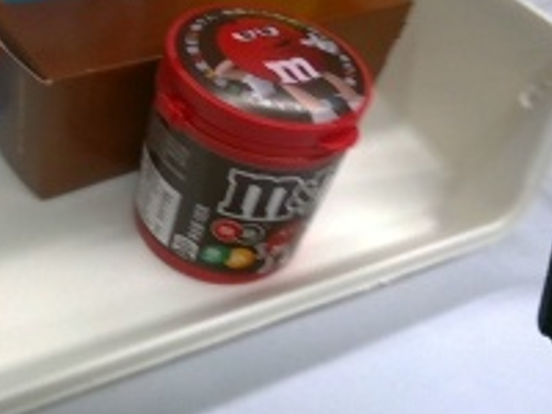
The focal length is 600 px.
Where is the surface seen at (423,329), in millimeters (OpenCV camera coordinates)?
(52, 44, 227)

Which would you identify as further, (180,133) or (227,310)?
(227,310)

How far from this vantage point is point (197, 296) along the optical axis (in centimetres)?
20.5

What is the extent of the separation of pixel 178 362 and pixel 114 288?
0.109ft

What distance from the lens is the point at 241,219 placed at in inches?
7.31

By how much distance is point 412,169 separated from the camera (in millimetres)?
289

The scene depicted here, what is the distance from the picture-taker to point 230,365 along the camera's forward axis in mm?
191

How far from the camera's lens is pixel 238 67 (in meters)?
0.169

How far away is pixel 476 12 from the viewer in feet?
0.885

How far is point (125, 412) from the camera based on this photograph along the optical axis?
0.557ft

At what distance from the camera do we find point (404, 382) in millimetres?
208

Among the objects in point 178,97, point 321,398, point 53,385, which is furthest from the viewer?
point 321,398

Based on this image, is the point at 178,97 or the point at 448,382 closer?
the point at 178,97

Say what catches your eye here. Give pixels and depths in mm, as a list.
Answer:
- candy jar [247, 144]: 165 mm
- tray wall [489, 222]: 241 mm

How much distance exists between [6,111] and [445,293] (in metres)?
0.177

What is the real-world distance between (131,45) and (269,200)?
0.235 feet

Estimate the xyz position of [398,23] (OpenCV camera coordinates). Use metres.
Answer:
(0.057, -0.087, 0.292)

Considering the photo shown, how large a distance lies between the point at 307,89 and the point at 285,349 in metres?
0.086
